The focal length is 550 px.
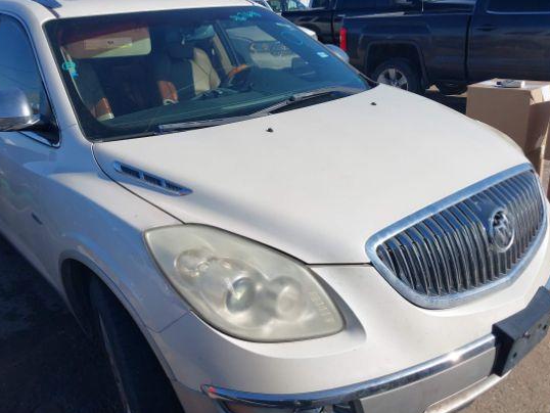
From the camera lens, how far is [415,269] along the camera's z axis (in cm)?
174

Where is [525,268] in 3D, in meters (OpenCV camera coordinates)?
(0.93, 0.23, 2.06)

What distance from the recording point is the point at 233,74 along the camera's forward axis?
3.06m

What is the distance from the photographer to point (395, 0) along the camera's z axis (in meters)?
11.1

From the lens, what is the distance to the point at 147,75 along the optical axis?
8.94 ft

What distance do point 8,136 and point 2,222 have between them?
733mm

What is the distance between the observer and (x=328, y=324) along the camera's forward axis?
1.64 metres

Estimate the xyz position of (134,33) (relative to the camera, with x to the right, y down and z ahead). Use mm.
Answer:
(-734, -904, 2832)

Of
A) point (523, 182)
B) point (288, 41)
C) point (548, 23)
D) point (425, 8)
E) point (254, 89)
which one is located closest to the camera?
point (523, 182)

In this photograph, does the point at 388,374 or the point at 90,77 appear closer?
the point at 388,374

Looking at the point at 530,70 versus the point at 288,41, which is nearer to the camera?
the point at 288,41

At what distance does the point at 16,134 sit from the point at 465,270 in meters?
2.13

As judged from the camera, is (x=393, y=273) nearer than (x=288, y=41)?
Yes

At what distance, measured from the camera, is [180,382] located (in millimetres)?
1721

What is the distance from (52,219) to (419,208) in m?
1.50

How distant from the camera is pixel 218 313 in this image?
5.36 ft

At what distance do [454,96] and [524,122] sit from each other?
4774mm

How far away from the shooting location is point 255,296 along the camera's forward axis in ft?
5.46

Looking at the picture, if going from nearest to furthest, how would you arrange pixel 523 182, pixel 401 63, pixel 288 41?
pixel 523 182 < pixel 288 41 < pixel 401 63

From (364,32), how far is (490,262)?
656 centimetres

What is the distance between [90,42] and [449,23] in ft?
18.6

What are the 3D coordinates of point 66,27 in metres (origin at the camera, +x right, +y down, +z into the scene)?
(-1.01, -0.87, 2.63)

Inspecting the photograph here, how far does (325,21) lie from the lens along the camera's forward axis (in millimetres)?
12907
